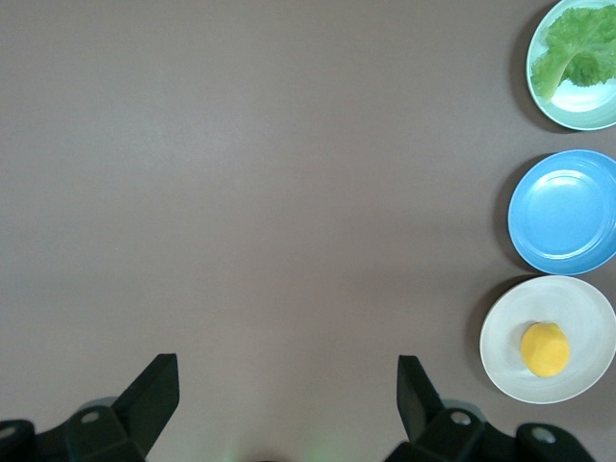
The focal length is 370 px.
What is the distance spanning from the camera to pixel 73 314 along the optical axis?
0.640 meters

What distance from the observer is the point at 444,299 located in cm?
63.1

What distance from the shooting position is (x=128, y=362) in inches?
25.76

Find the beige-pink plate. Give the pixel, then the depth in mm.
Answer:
[580, 309], 624 mm

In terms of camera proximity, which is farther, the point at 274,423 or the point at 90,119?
the point at 274,423

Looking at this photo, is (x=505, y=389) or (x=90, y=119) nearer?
(x=90, y=119)

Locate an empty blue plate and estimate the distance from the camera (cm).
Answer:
(567,211), 59.5 cm

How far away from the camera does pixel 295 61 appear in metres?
0.567

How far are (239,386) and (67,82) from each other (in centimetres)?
57.2

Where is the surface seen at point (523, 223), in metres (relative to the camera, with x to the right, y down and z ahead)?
(0.341, -0.018, 0.595)

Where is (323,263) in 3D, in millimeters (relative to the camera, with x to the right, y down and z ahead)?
(21, 47, 621)

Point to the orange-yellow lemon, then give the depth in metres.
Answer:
[545,348], 0.581 metres

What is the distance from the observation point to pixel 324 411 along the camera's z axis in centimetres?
66.7

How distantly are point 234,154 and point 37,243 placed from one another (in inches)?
14.47

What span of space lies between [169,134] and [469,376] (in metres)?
0.652

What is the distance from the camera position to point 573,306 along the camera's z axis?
0.624 m

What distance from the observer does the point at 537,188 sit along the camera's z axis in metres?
0.588

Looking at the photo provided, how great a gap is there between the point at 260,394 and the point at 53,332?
378mm

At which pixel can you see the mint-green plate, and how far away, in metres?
[588, 107], 0.566 metres

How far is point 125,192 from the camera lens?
1.981ft

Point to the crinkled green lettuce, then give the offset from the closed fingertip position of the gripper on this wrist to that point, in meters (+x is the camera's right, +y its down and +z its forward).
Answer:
(577, 51), offset (0.400, -0.331, 0.378)

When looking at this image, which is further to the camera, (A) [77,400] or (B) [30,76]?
(A) [77,400]
